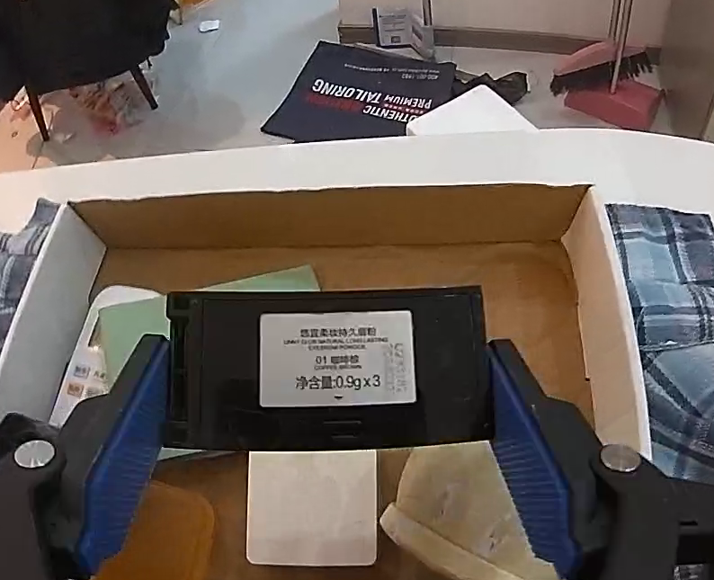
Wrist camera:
What's the depth to pixel <288, 522>? Roughly 17.7 cm.
Estimate the camera's range to pixel <336, 104>. Pixel <336, 104> sits about 137.4 cm away.
Pixel <37, 127> — depth? Somewhere near 154.1 cm.
How far back from the lens is pixel <651, 30>? I'd say 123.6 cm.
Next, the distance between pixel <651, 30> and pixel <558, 539>. Roughly 158.0 cm in a straight line.
What is the depth value of pixel <558, 539>? Its depth is about 7.1 cm.
How far does the camera sit from pixel <667, 1>? The depth is 115.5 cm.
i need the depth for pixel <550, 270> I'd estimate 23.0 cm.
